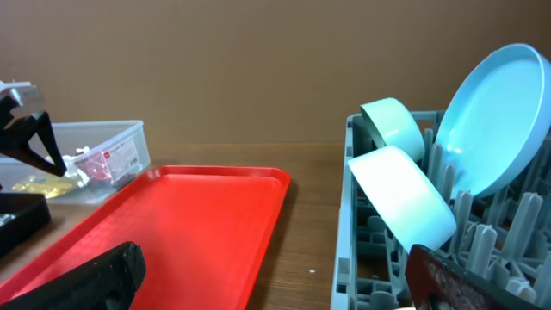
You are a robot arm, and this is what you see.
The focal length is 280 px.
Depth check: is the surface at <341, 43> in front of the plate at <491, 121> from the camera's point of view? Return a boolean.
False
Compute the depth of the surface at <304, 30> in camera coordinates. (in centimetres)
53.5
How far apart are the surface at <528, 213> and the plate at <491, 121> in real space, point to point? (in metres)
0.137
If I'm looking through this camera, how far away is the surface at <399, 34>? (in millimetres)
503
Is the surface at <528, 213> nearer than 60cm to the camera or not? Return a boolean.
True
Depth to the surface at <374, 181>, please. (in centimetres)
23.9
